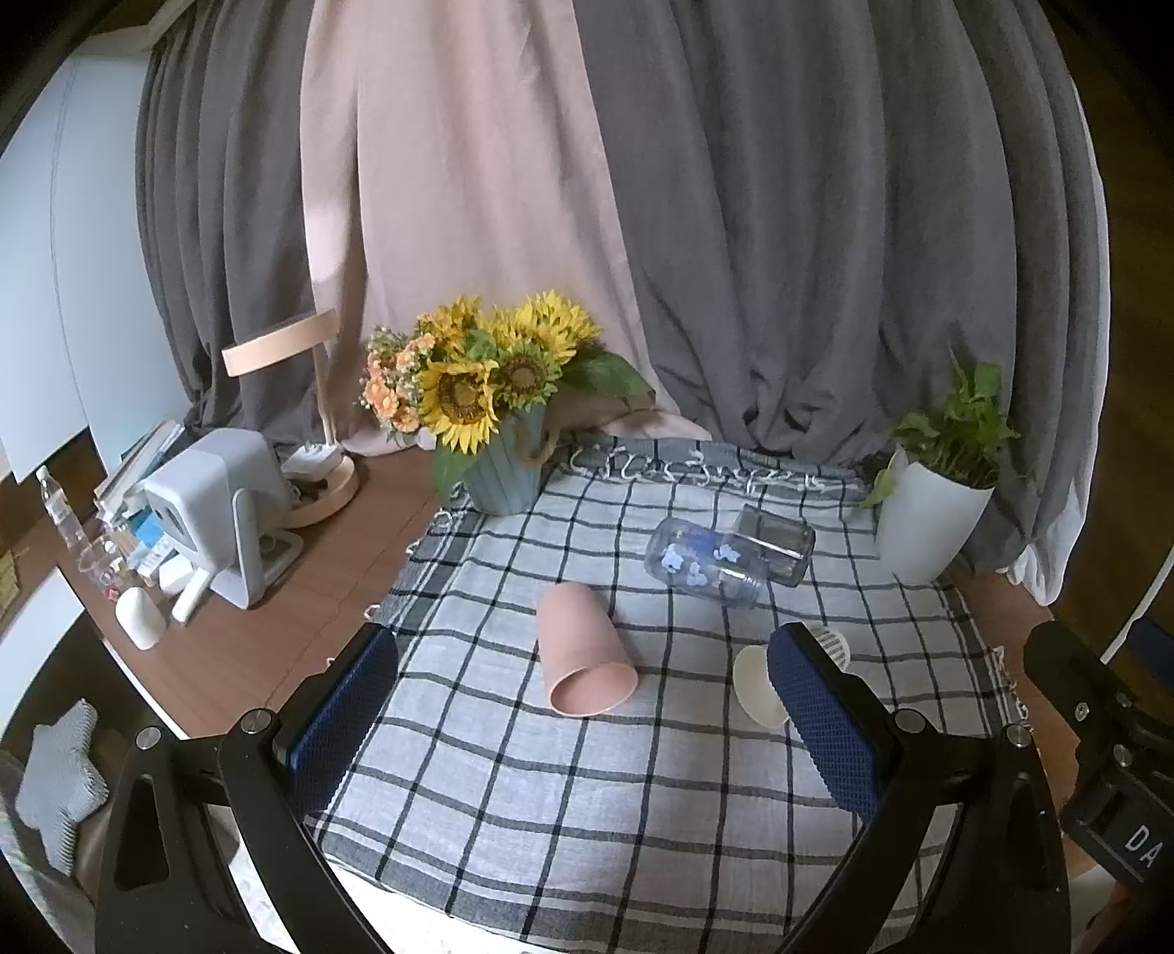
<question>If the white potted plant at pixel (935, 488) is tapped gently on its left side as the camera sees it, so it shifts a bit, are the pink cup and the white potted plant further apart or closer together afterwards?</question>
<answer>Further apart</answer>
<question>If the pink cup tows the lamp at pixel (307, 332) behind it, which way is the pair heading in the image, left or right?</question>
<answer>Right</answer>
<question>In pixel coordinates, is x of the white potted plant minus x of the lamp positive or negative?</question>
<answer>Positive</answer>
